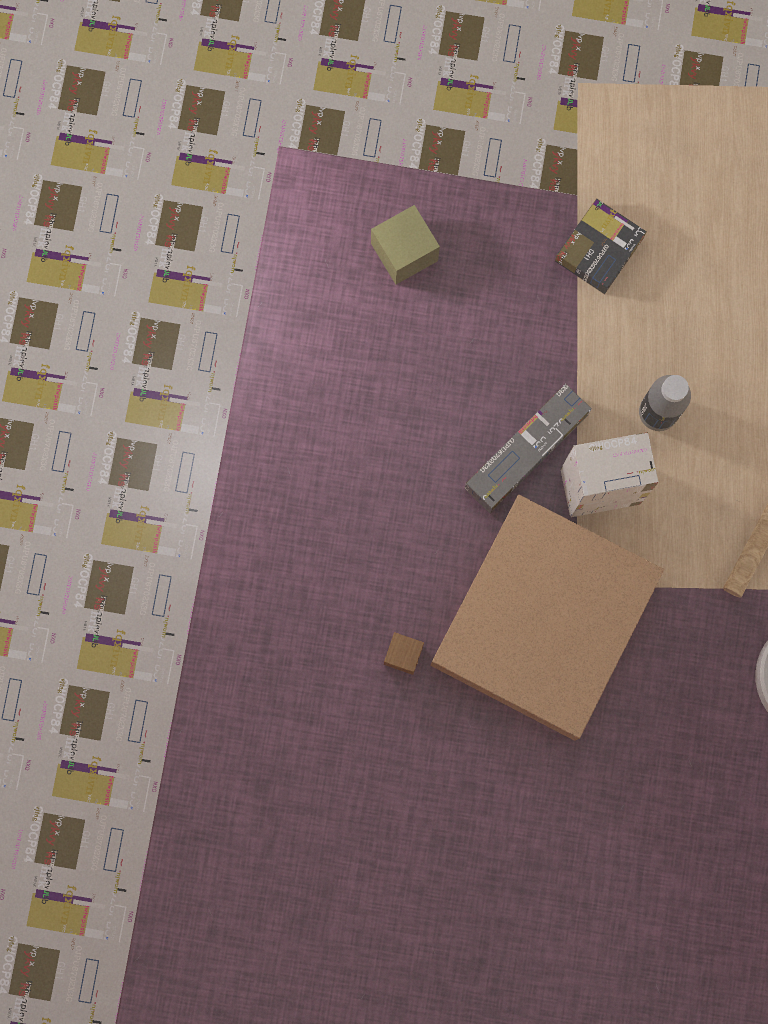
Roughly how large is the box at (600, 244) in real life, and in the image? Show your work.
Real span ≈ 9.4 cm
Edge pixels: (579, 276), (622, 215)
Span in pixels = √((622 − 579)² + (276 − 215)²) = 75 px
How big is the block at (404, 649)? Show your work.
Real span ≈ 4.1 cm
Edge pixels: (398, 669), (409, 637)
Span in pixels = √((409 − 398)² + (669 − 637)²) = 34 px
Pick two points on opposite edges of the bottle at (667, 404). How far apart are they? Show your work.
Real span ≈ 4.7 cm
Edge pixels: (649, 391), (681, 414)
Span in pixels = √((681 − 649)² + (414 − 391)²) = 39 px
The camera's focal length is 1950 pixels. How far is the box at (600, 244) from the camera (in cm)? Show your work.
Distance from the camera = focal length × real span / span in pixels = 1950 × 9.4 / 75 = 244.4 cm
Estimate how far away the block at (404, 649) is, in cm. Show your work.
Distance from the camera = focal length × real span / span in pixels = 1950 × 4.1 / 34 = 235.1 cm
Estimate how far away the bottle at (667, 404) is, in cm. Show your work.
Distance from the camera = focal length × real span / span in pixels = 1950 × 4.7 / 39 = 235.0 cm
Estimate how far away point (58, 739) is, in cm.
308.9
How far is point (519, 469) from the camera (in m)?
2.370
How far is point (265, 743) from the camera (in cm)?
235.4
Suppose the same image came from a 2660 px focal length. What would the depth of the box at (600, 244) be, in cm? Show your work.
Distance from the camera = focal length × real span / span in pixels = 2660 × 9.4 / 75 = 333.4 cm
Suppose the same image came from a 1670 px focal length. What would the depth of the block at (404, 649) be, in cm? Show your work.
Distance from the camera = focal length × real span / span in pixels = 1670 × 4.1 / 34 = 201.4 cm
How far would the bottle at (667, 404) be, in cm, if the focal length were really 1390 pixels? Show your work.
Distance from the camera = focal length × real span / span in pixels = 1390 × 4.7 / 39 = 167.5 cm
